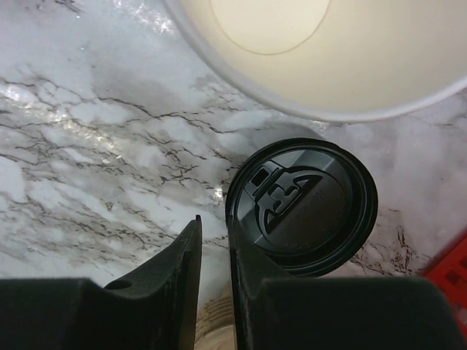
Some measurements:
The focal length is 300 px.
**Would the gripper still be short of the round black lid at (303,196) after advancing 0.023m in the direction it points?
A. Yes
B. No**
A

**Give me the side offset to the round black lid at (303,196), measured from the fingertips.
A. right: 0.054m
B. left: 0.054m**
A

